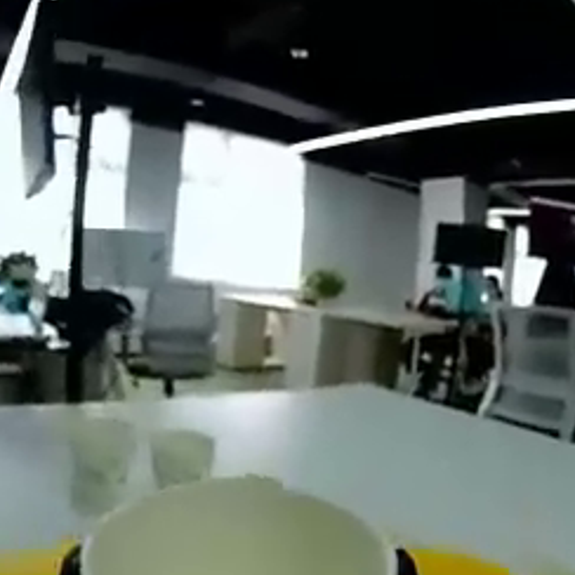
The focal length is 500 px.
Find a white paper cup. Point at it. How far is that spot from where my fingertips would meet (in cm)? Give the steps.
Where the fingertips would meet: at (271, 530), depth ≈ 12.8 cm
White paper cup: at (177, 448), depth ≈ 48.4 cm
Ahead = object depth − fingertip depth = 48.4 − 12.8 = 35.6 cm
Right of the fingertips ≈ -6.3 cm
Down from the fingertips ≈ 6.6 cm
Straight-line distance = √(ahead² + right² + down²) = √(35.6² + (-6.3)² + 6.6²) = 36.8 cm
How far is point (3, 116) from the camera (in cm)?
445.9
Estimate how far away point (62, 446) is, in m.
0.655
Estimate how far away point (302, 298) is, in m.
4.746
